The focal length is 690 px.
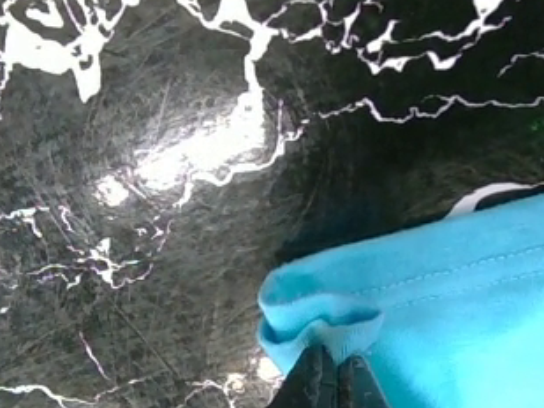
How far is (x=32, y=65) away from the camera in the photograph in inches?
5.80

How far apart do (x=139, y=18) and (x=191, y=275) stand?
5.8 centimetres

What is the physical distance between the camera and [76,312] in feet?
0.57

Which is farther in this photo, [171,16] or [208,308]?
[208,308]

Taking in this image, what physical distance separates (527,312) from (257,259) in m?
0.06

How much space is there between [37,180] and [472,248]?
0.10 metres

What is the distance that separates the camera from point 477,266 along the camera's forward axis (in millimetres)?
148

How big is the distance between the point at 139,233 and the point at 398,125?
63 mm

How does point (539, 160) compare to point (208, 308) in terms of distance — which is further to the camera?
point (208, 308)

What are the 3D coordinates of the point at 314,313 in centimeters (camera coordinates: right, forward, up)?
(0.9, 15.1, -2.4)

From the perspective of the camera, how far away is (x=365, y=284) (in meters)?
0.15

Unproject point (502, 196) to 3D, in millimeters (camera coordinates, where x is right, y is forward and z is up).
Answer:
(50, 146, 2)

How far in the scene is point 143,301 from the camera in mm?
169

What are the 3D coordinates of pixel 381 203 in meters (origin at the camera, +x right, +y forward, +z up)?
(0.024, 0.151, 0.000)

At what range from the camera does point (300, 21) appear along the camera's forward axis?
0.449ft

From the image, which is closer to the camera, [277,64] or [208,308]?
[277,64]

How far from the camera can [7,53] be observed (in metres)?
0.15

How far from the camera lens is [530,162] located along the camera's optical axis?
14.2 centimetres

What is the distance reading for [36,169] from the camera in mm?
157

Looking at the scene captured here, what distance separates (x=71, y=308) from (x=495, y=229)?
10.3cm

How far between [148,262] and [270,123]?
0.04m
